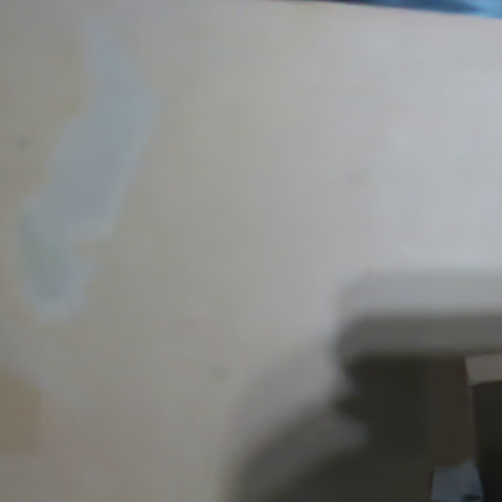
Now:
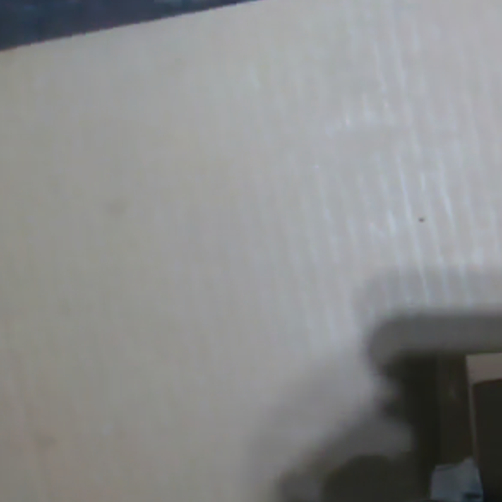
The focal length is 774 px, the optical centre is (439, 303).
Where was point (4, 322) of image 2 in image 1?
[219, 252]
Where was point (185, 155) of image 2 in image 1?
[432, 145]
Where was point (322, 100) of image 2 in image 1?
out of view
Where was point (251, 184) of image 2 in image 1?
[483, 188]
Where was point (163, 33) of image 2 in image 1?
[446, 27]
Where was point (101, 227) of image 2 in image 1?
[335, 189]
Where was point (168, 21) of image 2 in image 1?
[454, 17]
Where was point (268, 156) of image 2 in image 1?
out of view
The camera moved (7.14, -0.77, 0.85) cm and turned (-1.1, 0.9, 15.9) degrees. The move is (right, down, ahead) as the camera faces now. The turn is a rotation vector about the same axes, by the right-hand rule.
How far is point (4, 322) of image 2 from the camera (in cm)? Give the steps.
Match in image 1: (219, 252)
Lens distortion: small
Without the rotation = (219, 252) rotated by (1.1, -0.9, -15.9) degrees = (198, 301)
Shift in x = 198 - 4 = 194 px
Pixels from centre = 198 - 439 = -241 px
Depth = (focal length * move right - pixels from centre * move ahead) / shift = (774 * 7.14 - (-241) * 0.85) / 194 = (5526.36 - (-204.85)) / 194 = 5731.21 / 194 = 29.5 cm
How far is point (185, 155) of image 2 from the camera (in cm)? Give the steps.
Match in image 1: (432, 145)
Lens distortion: small
Without the rotation = (432, 145) rotated by (1.1, -0.9, -15.9) degrees = (375, 139)
Shift in x = 375 - 185 = 190 px
Pixels from centre = 375 - 439 = -64 px
Depth = (focal length * move right - pixels from centre * move ahead) / shift = (774 * 7.14 - (-64) * 0.85) / 190 = (5526.36 - (-54.4)) / 190 = 5580.76 / 190 = 29.4 cm
